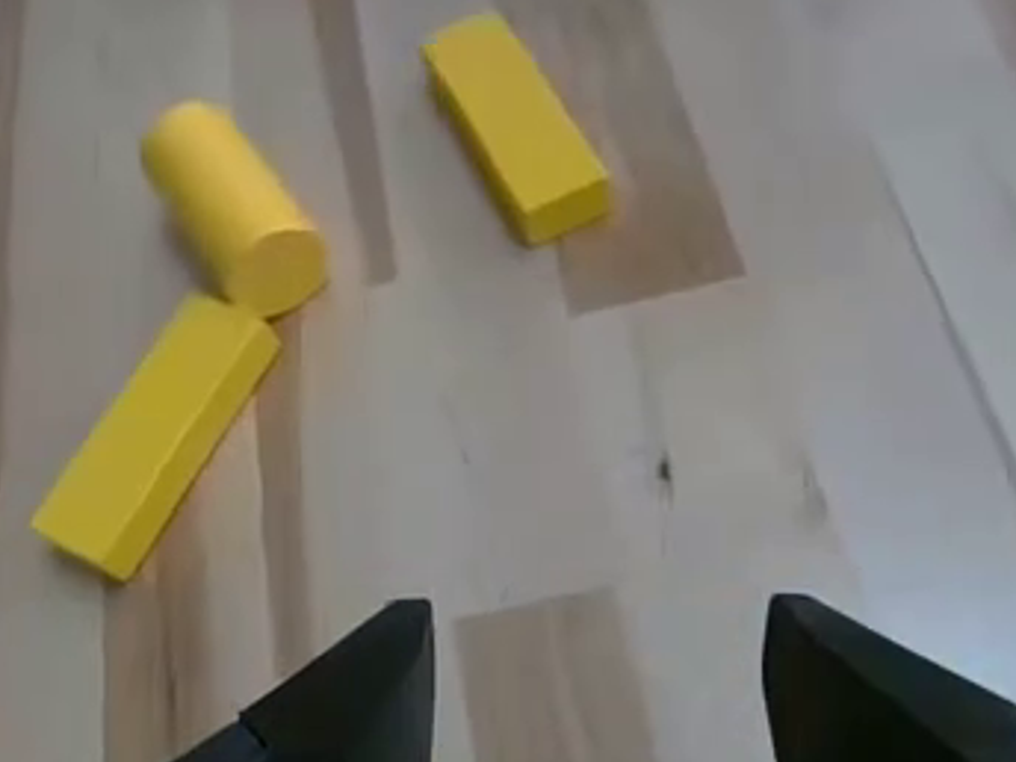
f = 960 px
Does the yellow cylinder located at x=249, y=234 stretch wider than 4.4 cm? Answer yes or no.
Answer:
No.
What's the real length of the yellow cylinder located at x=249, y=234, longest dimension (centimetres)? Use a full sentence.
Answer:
Judging from the image, the yellow cylinder located at x=249, y=234 is about 6.6 cm long.
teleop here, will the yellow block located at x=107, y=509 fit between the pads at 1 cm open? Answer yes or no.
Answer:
No.
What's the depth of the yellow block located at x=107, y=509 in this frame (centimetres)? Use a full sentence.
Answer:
The camera's distance to the yellow block located at x=107, y=509 comes out to 23.2 cm.
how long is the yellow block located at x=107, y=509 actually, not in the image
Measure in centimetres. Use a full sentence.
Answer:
End to end, the yellow block located at x=107, y=509 spans about 7.4 cm.
